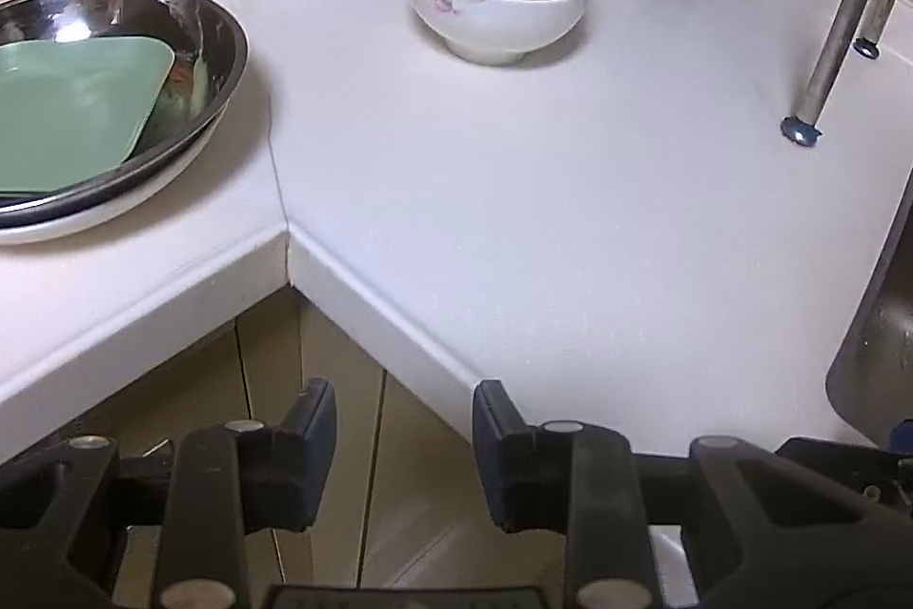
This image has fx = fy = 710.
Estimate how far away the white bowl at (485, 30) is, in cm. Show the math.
Actual size ≈ 10.2 cm
Edge pixels: (412, 2), (573, 27)
Size in the image = √((573 - 412)² + (27 - 2)²) = 163 px
Distance = focal length · actual size / size in the image = 710 · 10.2 / 163 = 44.4 cm
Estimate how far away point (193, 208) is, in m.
0.34
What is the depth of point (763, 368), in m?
0.29
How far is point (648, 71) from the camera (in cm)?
48.1
